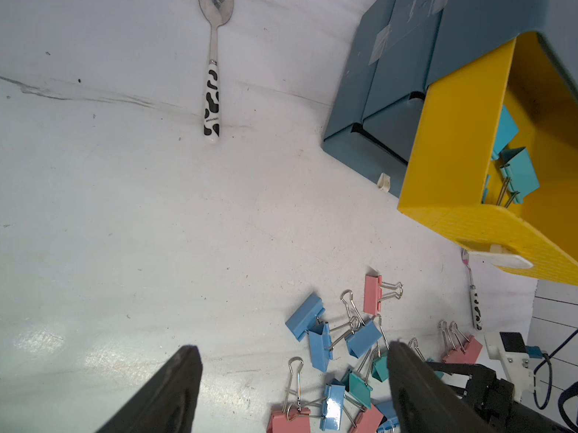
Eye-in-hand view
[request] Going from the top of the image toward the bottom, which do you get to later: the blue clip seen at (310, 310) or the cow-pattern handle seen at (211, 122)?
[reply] the blue clip
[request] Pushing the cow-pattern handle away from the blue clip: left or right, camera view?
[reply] left
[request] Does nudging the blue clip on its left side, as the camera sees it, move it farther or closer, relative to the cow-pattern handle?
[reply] farther
